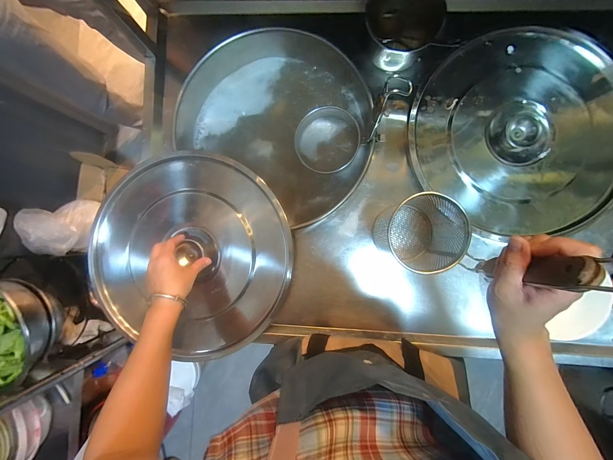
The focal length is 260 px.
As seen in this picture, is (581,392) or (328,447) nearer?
(328,447)

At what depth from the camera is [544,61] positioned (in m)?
0.475

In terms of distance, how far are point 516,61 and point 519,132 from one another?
0.136 metres

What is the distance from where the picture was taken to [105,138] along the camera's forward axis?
136.0 centimetres

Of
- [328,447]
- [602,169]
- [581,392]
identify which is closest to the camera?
[328,447]

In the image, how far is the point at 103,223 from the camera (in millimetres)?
532

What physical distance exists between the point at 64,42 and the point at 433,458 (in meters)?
2.174

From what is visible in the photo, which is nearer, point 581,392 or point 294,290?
point 294,290

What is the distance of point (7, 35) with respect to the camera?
639 mm

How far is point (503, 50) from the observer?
0.496 meters

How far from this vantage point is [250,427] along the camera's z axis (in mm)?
206

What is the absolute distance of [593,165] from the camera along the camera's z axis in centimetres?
47.0

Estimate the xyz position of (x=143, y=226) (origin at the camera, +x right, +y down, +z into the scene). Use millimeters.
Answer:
(-328, -7, 530)

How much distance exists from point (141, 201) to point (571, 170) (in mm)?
822

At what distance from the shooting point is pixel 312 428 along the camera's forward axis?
201 millimetres

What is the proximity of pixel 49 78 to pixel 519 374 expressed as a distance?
4.112 ft

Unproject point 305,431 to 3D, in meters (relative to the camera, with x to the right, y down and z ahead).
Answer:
(-0.001, 0.151, 0.198)

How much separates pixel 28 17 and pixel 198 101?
1.713 ft

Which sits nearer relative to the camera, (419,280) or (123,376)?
(123,376)

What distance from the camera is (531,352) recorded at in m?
0.264

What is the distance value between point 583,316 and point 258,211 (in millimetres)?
620

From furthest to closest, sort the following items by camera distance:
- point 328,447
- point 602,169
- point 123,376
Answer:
point 602,169 > point 123,376 > point 328,447

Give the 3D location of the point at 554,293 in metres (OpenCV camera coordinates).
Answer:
(0.212, 0.054, 0.224)
